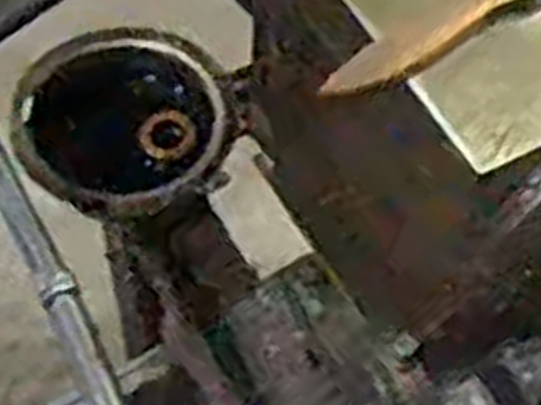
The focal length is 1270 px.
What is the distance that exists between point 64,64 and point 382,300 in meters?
0.246

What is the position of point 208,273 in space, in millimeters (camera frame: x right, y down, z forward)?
(-38, 43, 786)

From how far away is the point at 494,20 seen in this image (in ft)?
1.611

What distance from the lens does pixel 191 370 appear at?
78.3 cm

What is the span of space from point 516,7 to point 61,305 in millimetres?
250

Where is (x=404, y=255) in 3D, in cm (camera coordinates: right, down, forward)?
(8.1, 3.2, 77.4)

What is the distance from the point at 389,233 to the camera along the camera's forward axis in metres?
0.774

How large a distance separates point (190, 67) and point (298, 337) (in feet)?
0.585

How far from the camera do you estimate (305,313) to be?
0.766 metres

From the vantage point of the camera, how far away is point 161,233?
782 mm

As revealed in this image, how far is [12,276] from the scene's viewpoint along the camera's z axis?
1.549m

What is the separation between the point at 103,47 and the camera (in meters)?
0.790

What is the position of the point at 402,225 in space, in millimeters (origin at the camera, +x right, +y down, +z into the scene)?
(80, 13, 775)

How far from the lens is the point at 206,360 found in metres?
0.782

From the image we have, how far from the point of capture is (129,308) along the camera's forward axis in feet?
2.607

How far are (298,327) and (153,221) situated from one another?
109 millimetres
